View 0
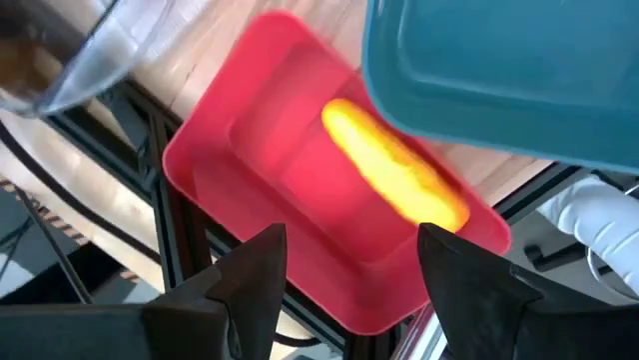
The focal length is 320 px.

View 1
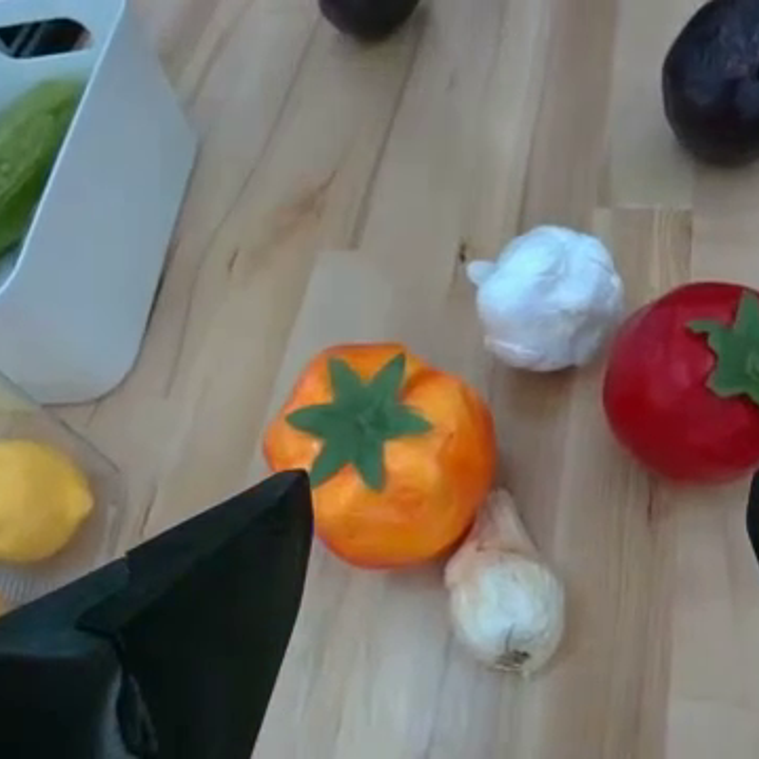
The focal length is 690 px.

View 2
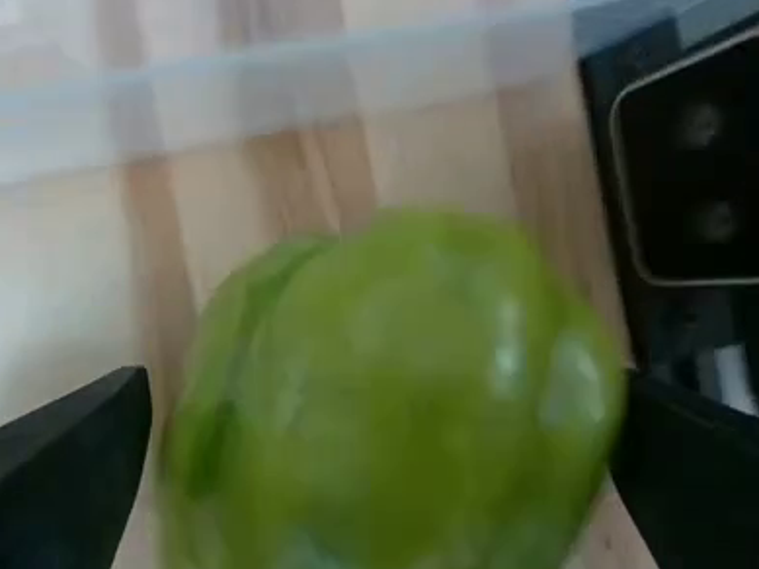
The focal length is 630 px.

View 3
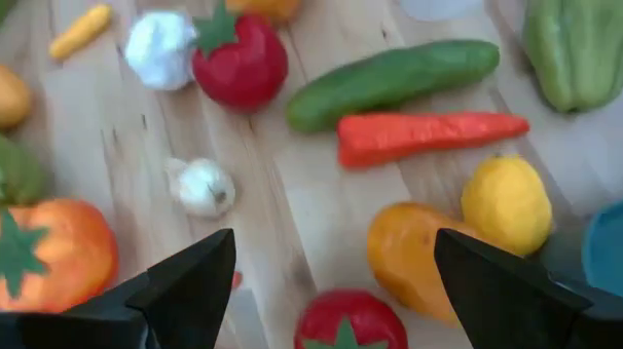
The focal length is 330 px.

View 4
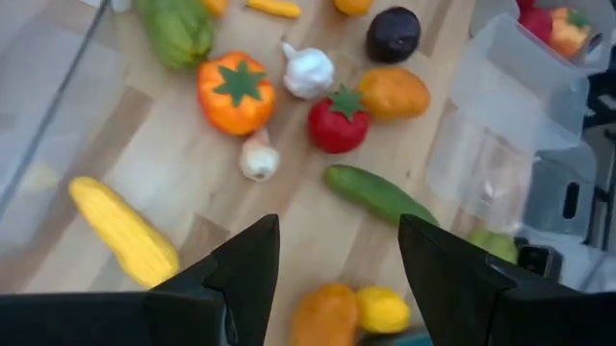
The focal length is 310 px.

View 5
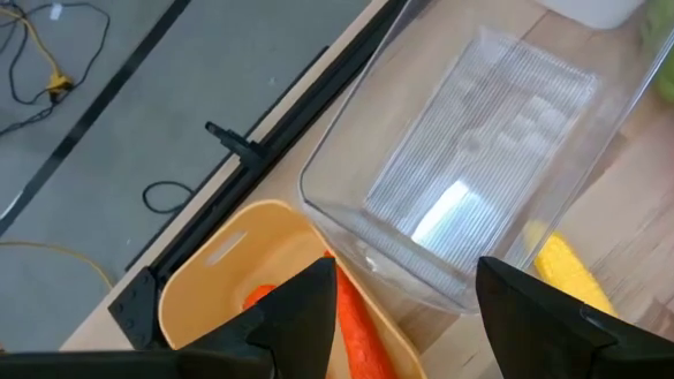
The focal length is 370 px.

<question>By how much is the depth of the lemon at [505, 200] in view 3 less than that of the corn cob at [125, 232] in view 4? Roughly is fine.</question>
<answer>7cm.</answer>
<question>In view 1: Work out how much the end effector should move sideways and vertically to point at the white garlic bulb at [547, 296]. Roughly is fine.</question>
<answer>Right by 2cm; up by 0cm.</answer>
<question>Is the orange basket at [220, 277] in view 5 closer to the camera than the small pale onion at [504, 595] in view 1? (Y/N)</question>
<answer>N.</answer>
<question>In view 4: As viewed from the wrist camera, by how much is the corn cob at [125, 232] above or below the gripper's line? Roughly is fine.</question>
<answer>Down by 8cm.</answer>
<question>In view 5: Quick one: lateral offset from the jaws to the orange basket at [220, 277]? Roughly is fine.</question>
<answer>Left by 15cm.</answer>
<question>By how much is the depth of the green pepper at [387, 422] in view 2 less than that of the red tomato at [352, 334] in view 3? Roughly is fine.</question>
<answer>9cm.</answer>
